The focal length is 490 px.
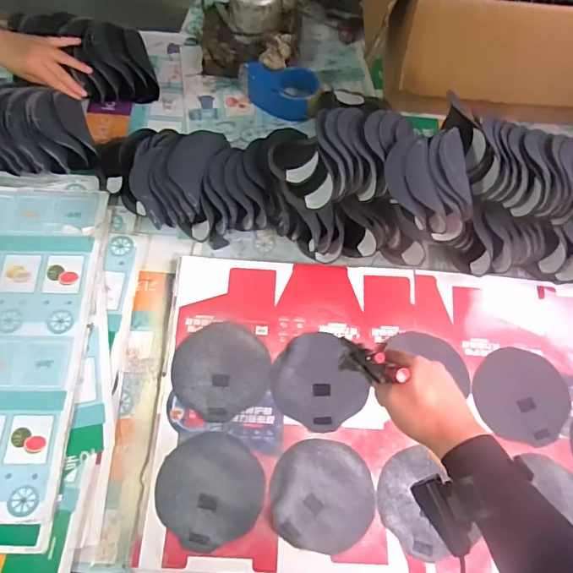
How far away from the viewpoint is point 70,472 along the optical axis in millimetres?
691

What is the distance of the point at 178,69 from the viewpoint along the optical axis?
41.00 inches

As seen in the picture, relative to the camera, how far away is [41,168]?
85.7 centimetres

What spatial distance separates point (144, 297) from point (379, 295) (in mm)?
392

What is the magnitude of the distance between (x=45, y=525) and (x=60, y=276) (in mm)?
372

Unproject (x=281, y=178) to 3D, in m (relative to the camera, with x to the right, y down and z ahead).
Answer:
(-0.008, -0.174, 0.790)

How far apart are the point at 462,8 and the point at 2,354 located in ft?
2.940

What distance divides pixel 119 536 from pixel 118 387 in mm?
205

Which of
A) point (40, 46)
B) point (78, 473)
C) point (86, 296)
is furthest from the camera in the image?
point (40, 46)

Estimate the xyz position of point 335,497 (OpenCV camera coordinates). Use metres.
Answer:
(0.070, 0.299, 0.694)

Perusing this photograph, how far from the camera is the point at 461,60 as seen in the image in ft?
2.676

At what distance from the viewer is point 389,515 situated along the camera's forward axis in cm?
68.9

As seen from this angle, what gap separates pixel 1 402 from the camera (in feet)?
2.382

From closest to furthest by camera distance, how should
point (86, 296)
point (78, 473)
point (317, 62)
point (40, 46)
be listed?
point (78, 473), point (86, 296), point (40, 46), point (317, 62)

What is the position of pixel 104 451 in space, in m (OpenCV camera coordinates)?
(-0.263, 0.239, 0.706)

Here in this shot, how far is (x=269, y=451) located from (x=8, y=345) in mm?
438

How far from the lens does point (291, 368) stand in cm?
76.2

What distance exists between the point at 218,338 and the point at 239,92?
54.8cm

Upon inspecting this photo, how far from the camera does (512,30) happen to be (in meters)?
0.789

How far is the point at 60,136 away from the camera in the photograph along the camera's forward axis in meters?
0.840

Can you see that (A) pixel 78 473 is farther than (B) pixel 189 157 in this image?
No

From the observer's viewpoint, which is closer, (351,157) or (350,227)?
(351,157)

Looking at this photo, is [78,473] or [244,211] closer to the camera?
[78,473]
